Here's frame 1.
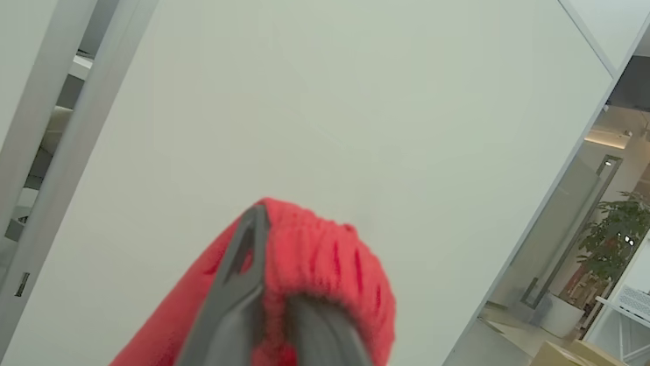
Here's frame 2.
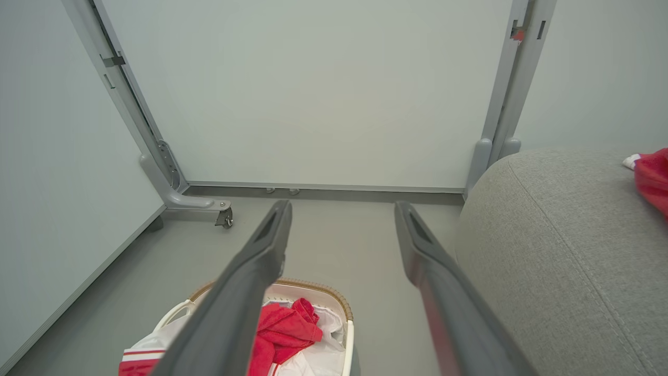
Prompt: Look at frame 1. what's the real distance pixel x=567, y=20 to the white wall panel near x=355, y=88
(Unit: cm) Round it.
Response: 45 centimetres

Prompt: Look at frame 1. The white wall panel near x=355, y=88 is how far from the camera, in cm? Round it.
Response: 64 centimetres

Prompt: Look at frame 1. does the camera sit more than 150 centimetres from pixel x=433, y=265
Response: Nope

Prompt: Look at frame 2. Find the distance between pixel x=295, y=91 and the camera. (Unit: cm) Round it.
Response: 74 centimetres

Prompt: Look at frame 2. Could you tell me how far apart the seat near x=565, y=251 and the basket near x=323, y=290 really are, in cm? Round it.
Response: 36 centimetres

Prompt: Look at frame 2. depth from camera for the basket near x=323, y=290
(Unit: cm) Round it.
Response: 47 centimetres

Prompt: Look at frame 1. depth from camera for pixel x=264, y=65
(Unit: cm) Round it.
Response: 55 centimetres

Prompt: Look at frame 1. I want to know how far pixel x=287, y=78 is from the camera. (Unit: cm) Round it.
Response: 58 centimetres

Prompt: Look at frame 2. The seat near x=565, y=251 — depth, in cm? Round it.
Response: 27 centimetres

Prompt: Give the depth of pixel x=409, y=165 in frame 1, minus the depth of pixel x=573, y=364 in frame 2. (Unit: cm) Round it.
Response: 53 centimetres

